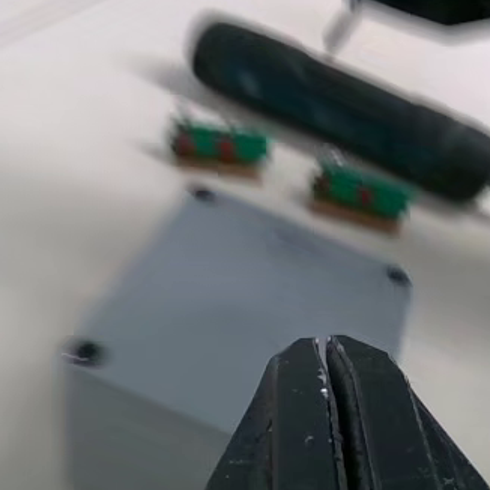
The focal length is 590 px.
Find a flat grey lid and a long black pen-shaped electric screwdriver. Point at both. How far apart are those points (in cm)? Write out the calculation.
Flat grey lid: pixel (235, 304), depth ≈ 15.2 cm
Long black pen-shaped electric screwdriver: pixel (349, 108), depth ≈ 29.9 cm
Offset in the image plane ≈ 11.1 cm
Depth offset = 29.9 − 15.2 = 14.7 cm
Distance = √(offset in the image plane² + depth offset²) = √(11.1² + 14.7²) = 18.4 cm
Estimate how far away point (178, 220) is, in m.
0.17
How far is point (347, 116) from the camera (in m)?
0.30
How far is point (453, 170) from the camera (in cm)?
29.4
